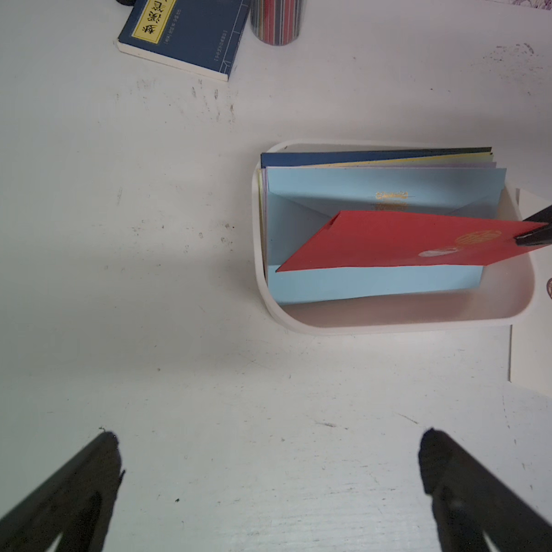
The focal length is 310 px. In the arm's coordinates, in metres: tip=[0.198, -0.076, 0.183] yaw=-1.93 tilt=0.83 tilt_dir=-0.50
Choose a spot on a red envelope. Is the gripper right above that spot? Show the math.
Red envelope: pixel (416, 240)
Spot straight below the gripper: (245, 412)
Error right in the picture: about 0.102 m
Error up in the picture: about 0.104 m
Picture right, in the arm's axes = (cos(yaw), sin(yaw)) = (cos(-1.93), sin(-1.93)) = (-0.352, -0.936)
Picture up, in the arm's axes = (-sin(yaw), cos(yaw)) = (0.936, -0.352)
Move = error right * picture right + error up * picture up = 0.102 * (-0.352, -0.936) + 0.104 * (0.936, -0.352) = (0.061, -0.132) m
Goal = tip + move = (0.198, -0.076) + (0.061, -0.132) = (0.259, -0.208) m
Distance to move = sqrt(0.061^2 + (-0.132)^2) = 0.145 m
Lined up (within 0.02 m)? 0.145 >= 0.02, so no
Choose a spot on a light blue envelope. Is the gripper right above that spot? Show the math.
Light blue envelope: pixel (308, 194)
Spot straight below the gripper: (245, 412)
Error right in the picture: about 0.040 m
Error up in the picture: about 0.154 m
Picture right, in the arm's axes = (cos(yaw), sin(yaw)) = (cos(-1.93), sin(-1.93)) = (-0.352, -0.936)
Picture up, in the arm's axes = (-sin(yaw), cos(yaw)) = (0.936, -0.352)
Move = error right * picture right + error up * picture up = 0.040 * (-0.352, -0.936) + 0.154 * (0.936, -0.352) = (0.130, -0.092) m
Goal = tip + move = (0.198, -0.076) + (0.130, -0.092) = (0.328, -0.168) m
Distance to move = sqrt(0.130^2 + (-0.092)^2) = 0.159 m
Lined up (within 0.02 m)? 0.159 >= 0.02, so no
